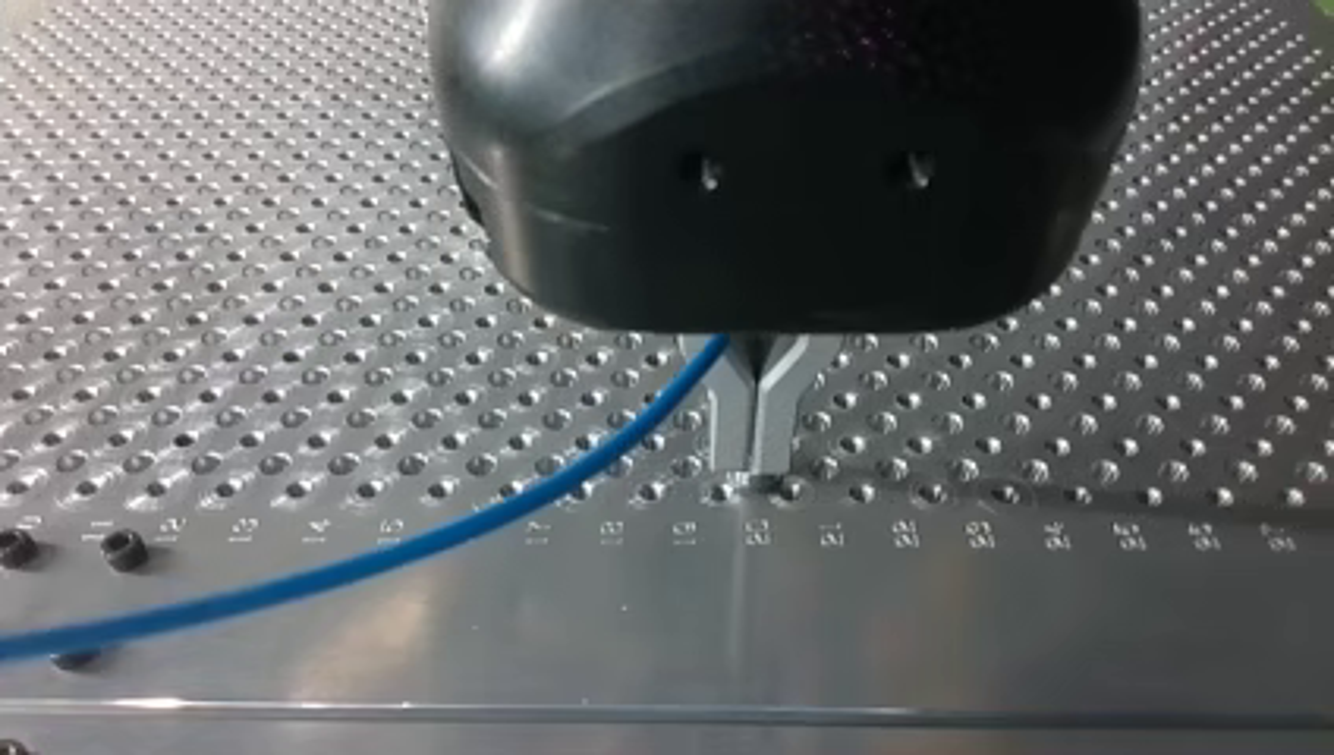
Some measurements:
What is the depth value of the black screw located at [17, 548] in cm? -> about 25.0 cm
